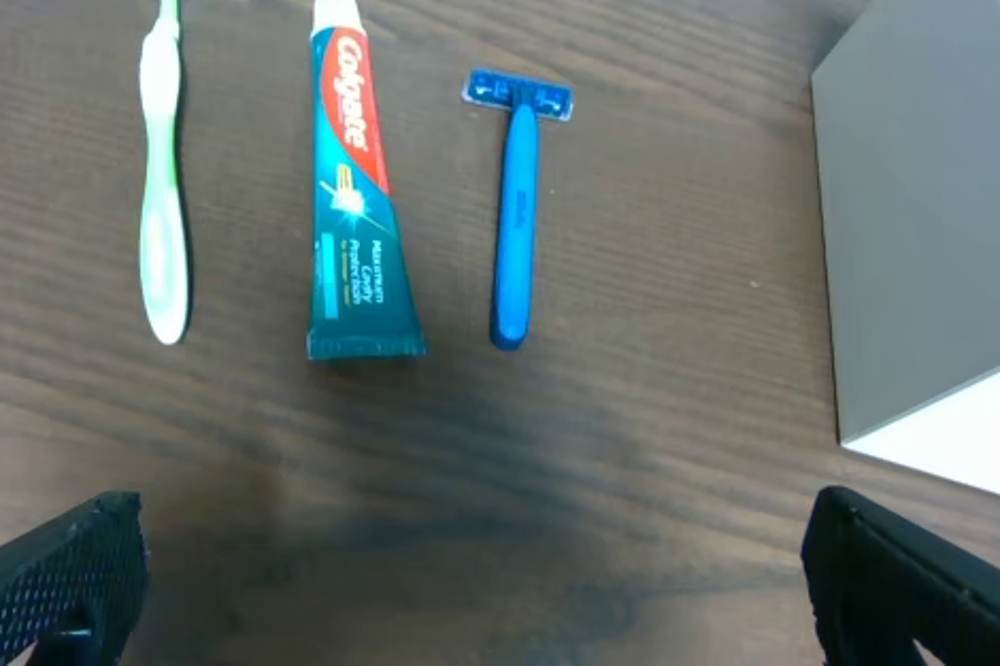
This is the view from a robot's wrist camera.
**Question:** Tell me the horizontal and vertical moves to align the end effector with the blue razor.
**Answer:** Go 2.8 cm to the right and 1.9 cm up.

**Question:** Forward gap along the gripper's pointing direction between gripper tips and the blue razor?
**Answer:** The blue razor: 20.0 cm.

**Question:** Could you estimate how far the toothpaste tube is from the fingertips of the gripper?
**Answer:** approx 11.4 cm

